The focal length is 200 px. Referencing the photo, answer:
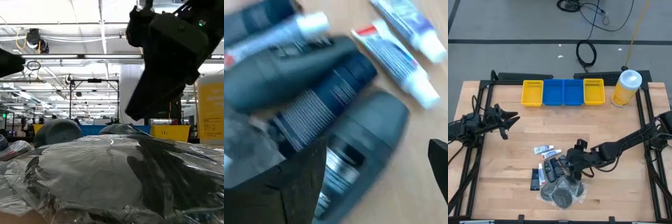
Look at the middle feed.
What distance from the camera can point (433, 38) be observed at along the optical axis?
0.540ft

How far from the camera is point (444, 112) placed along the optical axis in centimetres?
16.0

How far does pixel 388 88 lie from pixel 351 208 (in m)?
0.10

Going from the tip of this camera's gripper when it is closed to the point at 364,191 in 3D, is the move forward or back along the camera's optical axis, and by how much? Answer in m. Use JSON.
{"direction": "forward", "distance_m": 0.025}

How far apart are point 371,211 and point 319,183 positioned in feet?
0.23

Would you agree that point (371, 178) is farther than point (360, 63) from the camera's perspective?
No

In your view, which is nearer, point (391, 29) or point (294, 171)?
point (294, 171)

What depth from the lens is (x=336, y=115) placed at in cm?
16.0

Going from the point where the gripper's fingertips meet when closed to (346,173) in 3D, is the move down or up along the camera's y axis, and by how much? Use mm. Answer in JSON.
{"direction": "down", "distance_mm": 19}

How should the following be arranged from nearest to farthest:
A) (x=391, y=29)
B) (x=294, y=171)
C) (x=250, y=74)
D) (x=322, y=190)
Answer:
1. (x=294, y=171)
2. (x=322, y=190)
3. (x=250, y=74)
4. (x=391, y=29)

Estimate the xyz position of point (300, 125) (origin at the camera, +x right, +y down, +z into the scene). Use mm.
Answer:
(-28, 11, 164)

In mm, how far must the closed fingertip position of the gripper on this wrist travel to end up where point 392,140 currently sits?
27

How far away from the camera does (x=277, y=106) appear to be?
0.18m

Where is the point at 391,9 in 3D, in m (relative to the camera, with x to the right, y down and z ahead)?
(0.055, -0.101, 0.192)

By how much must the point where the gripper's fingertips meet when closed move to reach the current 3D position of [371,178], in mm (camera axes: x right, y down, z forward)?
(1, 24, 21)

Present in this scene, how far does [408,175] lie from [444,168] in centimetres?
6.7

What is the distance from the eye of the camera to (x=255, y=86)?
0.483 feet

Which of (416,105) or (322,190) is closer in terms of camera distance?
(322,190)

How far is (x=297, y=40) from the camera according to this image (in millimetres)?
187

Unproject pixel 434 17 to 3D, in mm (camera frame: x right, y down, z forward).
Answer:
(100, -97, 195)

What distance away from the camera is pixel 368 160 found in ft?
0.41

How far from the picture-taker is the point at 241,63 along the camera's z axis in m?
0.15

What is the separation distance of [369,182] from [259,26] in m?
0.17

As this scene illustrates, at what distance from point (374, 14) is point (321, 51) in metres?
0.09

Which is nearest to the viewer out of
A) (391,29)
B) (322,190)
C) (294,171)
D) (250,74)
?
(294,171)

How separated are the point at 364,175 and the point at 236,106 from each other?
0.337 feet

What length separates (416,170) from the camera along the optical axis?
0.15 m
